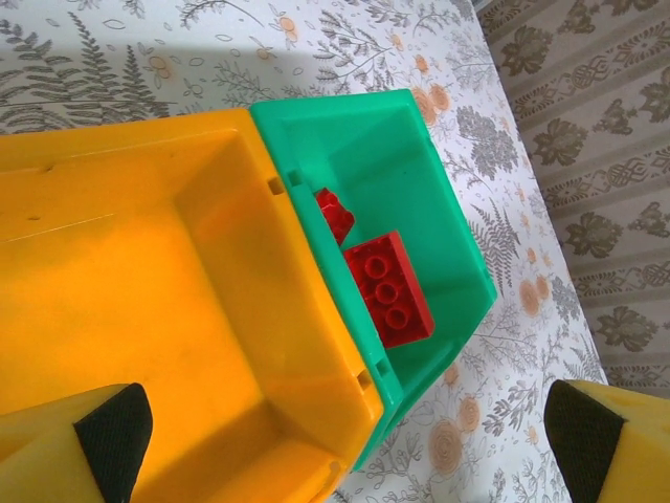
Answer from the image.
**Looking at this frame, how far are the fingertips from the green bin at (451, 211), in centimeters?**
17.7 cm

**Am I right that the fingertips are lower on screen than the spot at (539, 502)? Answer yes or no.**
No

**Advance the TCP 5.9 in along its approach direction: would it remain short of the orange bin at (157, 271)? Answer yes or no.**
No

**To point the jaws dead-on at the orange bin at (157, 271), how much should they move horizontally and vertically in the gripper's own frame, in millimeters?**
92 mm to the left, then 25 mm down

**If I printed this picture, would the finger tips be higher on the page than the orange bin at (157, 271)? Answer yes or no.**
No

